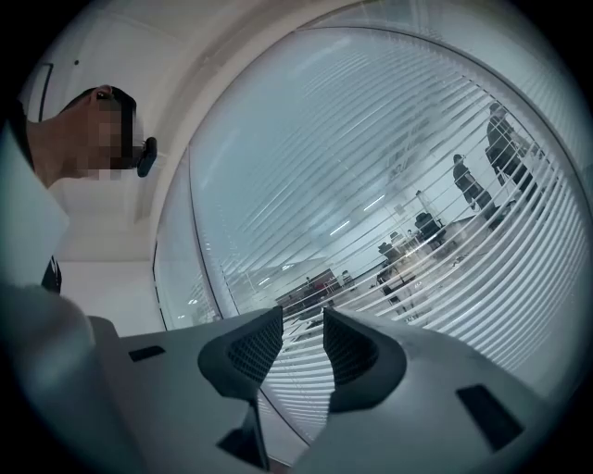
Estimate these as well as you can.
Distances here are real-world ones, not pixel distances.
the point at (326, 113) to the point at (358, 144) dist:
12 cm
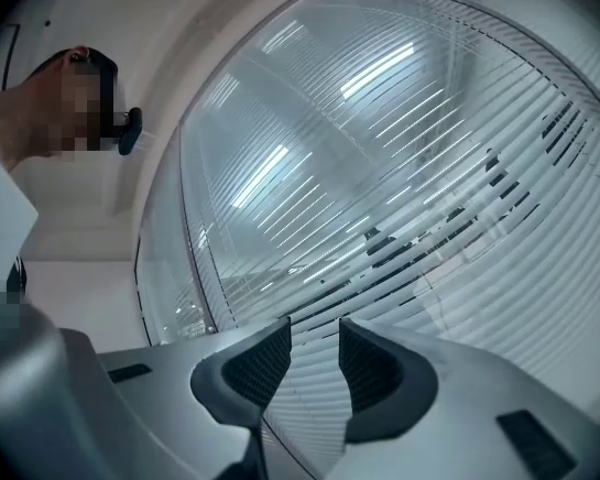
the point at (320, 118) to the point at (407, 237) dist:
26 cm
